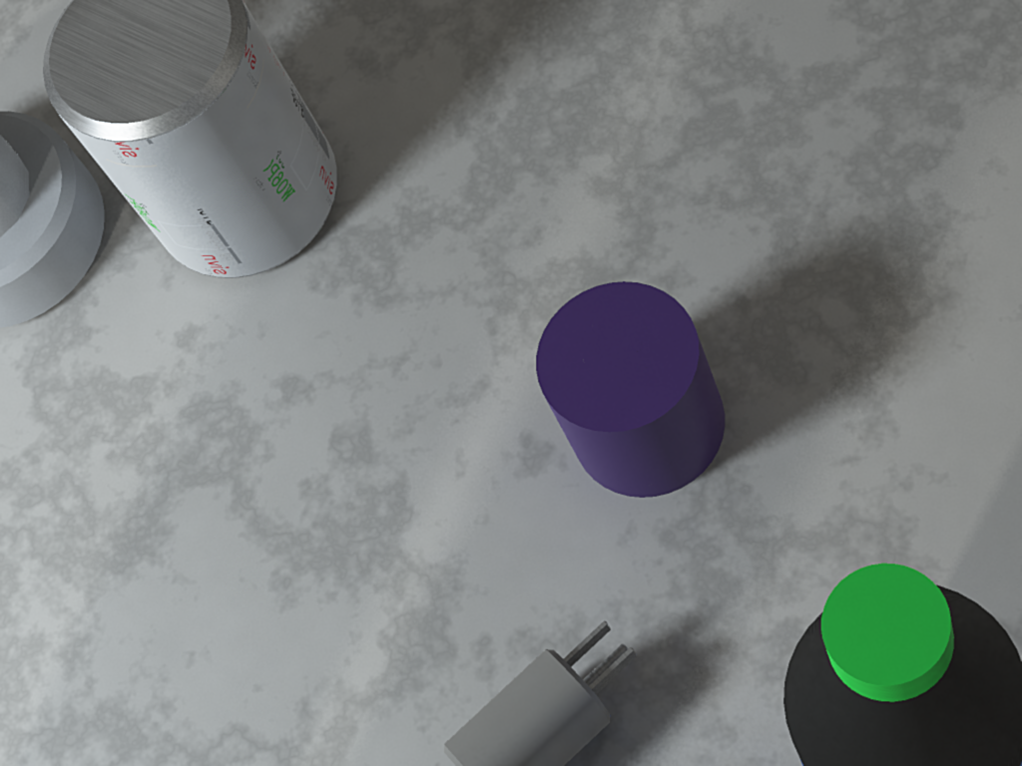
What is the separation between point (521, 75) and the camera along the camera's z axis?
836 mm

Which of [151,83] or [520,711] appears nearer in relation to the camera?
[520,711]

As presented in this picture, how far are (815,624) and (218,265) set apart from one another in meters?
0.326

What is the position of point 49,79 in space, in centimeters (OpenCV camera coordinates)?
(-15.7, -10.4, 74.8)

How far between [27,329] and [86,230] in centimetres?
4.5

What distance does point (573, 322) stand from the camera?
28.37 inches

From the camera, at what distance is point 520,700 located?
692mm

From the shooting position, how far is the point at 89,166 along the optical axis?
86.6 centimetres

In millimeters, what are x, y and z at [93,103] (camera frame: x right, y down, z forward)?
(-141, -94, 738)

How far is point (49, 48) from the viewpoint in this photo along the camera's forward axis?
753 mm

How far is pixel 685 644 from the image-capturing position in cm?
72.6

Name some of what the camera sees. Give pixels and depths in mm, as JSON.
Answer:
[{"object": "cylinder", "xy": [632, 388], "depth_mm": 706}, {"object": "can", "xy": [195, 128], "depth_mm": 736}]

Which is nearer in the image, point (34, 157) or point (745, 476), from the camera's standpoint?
point (745, 476)

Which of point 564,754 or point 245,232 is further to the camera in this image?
point 245,232

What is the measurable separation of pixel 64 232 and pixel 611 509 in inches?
9.21

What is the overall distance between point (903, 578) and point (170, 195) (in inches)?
13.66

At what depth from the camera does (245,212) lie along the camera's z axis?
0.785 meters

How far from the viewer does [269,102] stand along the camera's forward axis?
76.2 cm
